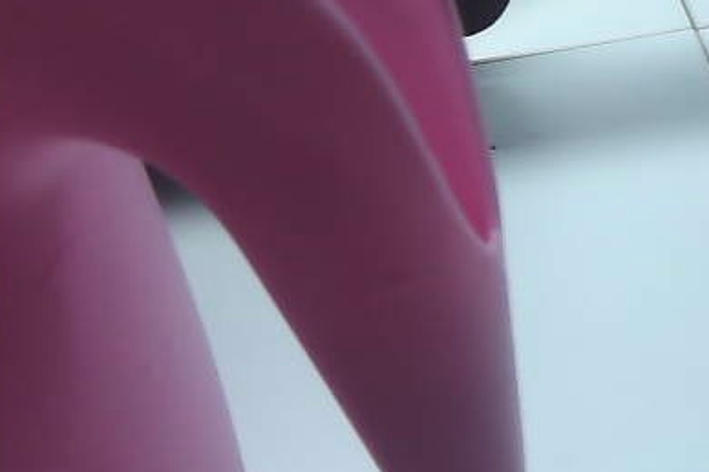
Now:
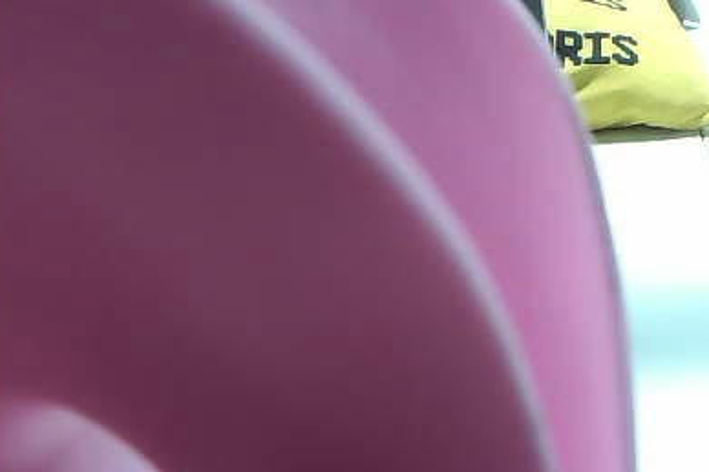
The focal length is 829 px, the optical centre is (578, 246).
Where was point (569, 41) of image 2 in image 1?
out of view
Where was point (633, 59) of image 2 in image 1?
out of view
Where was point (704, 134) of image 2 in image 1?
out of view
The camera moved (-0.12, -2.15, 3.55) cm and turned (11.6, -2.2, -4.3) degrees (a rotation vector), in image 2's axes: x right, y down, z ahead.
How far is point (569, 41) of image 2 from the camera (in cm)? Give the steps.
Match in image 1: out of view, so can't triangulate
Estimated depth ≈ 64.9 cm
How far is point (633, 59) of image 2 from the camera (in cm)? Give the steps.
Match in image 1: out of view, so can't triangulate
Estimated depth ≈ 64.6 cm
